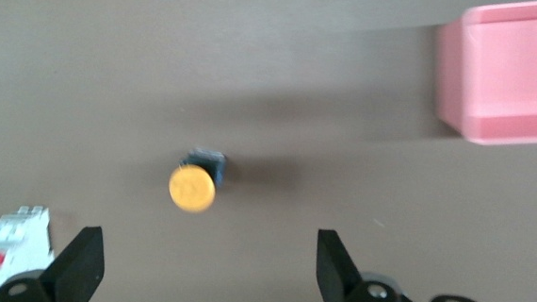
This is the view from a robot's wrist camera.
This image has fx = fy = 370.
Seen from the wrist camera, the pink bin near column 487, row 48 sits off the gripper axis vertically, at 9.3 centimeters up.
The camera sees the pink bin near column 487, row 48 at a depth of 35.1 centimeters.
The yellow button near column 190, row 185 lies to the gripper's left.
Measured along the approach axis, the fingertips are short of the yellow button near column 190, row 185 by 14.2 centimeters.
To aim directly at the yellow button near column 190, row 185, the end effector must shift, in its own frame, down.
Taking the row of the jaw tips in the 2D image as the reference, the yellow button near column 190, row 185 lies above it.
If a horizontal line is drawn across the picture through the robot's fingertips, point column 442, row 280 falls below it.
